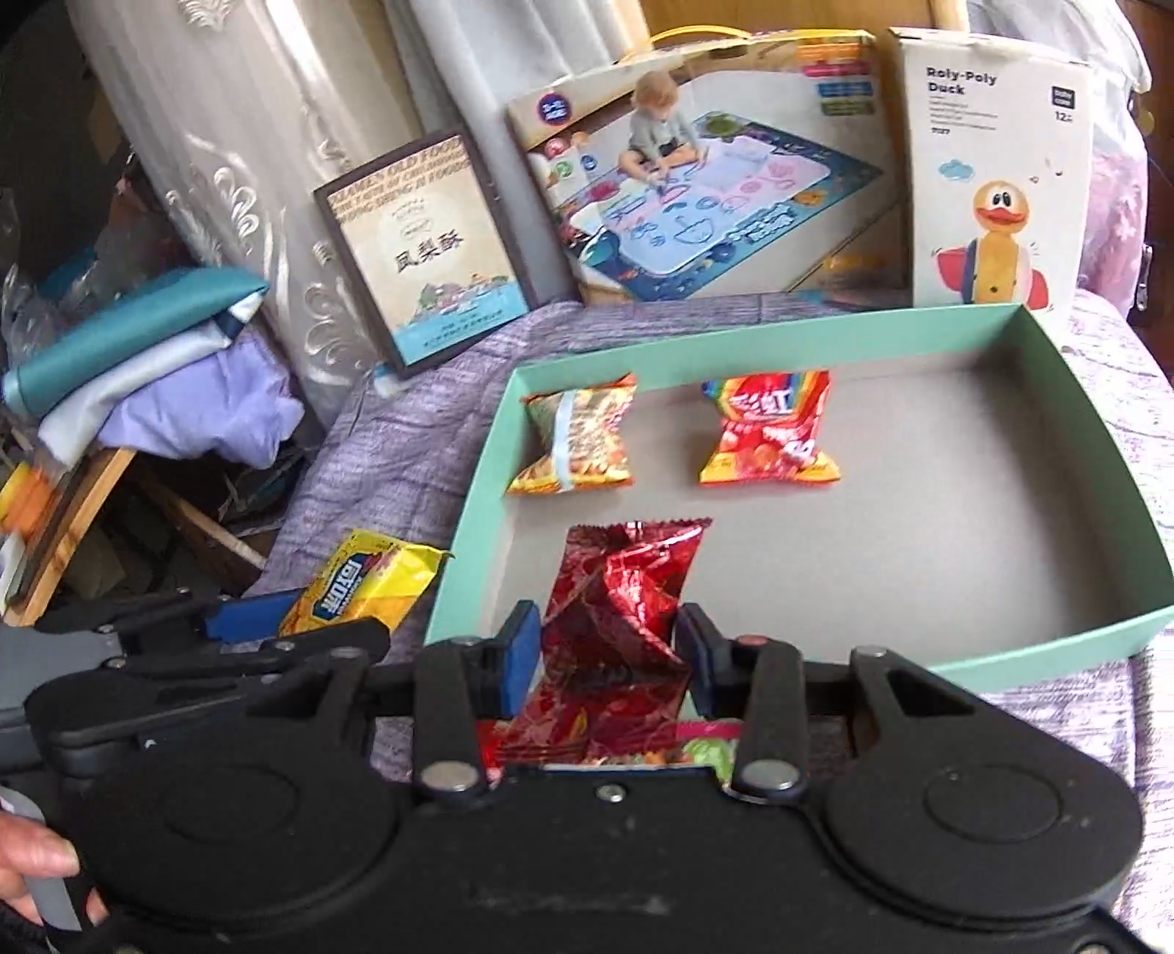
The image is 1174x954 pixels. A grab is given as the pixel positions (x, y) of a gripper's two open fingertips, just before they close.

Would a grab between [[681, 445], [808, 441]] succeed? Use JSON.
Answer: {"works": false, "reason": "finger_hits_object"}

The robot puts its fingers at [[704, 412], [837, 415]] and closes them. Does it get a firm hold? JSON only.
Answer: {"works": true}

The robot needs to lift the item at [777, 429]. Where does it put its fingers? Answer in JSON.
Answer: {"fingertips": [[699, 428], [833, 452]]}

